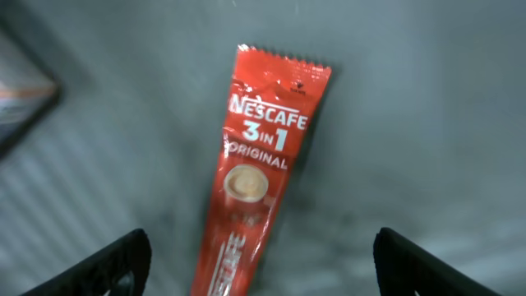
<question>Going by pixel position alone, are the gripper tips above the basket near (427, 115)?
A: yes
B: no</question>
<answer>B: no</answer>
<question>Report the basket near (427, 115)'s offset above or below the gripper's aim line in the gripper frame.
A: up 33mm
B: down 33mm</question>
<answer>A: up 33mm</answer>
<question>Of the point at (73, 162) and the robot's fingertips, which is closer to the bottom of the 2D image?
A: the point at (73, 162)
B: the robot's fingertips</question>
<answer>B: the robot's fingertips</answer>
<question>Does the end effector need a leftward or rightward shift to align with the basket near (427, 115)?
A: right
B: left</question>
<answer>A: right</answer>
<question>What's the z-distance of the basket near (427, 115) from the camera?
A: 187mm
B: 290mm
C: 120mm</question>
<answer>C: 120mm</answer>
